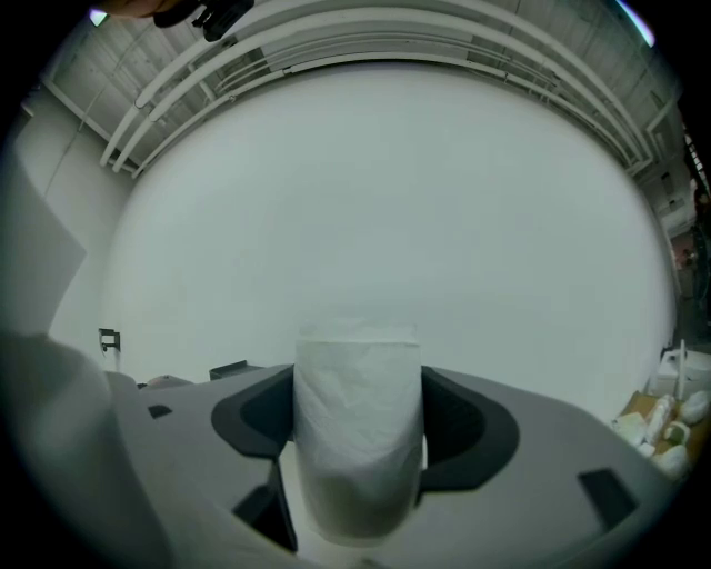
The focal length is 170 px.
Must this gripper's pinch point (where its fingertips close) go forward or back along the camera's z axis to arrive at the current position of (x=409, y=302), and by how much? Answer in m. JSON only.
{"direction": "forward", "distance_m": 0.179}

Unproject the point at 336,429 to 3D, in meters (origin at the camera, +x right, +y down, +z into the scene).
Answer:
(-0.012, 0.081, 0.074)

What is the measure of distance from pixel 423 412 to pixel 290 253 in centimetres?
33.4

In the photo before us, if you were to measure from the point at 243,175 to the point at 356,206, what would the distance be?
0.35 m

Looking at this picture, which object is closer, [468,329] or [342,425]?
[342,425]

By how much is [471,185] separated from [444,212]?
116 mm

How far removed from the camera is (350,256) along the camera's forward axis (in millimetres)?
316

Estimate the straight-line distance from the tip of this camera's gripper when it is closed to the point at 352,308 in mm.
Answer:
187

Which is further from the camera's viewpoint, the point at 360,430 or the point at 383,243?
the point at 383,243

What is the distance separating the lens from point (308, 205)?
33.7 centimetres

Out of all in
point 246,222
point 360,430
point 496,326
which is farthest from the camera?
point 246,222

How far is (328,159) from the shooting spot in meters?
0.35

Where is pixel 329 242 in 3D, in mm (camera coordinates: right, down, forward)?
(-57, -78, 325)

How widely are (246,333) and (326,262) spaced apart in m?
0.23

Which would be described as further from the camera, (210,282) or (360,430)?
(210,282)

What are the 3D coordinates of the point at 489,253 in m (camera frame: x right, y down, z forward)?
(0.269, -0.058, 0.289)

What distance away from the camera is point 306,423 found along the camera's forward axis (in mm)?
79

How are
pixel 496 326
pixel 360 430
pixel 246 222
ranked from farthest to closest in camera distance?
pixel 246 222, pixel 496 326, pixel 360 430

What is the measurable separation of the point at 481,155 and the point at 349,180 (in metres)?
0.37

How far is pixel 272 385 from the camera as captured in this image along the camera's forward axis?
0.07 meters

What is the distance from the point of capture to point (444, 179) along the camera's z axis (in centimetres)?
32.0

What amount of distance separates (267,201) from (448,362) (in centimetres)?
50.8

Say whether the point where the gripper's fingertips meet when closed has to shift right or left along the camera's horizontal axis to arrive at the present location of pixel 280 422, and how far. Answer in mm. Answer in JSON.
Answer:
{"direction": "left", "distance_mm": 37}

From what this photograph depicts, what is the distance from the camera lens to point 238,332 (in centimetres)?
30.5

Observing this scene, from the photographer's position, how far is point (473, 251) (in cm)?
29.3

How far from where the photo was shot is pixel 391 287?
0.29m

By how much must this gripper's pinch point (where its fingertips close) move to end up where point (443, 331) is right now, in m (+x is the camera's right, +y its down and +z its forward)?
(0.157, 0.034, 0.162)
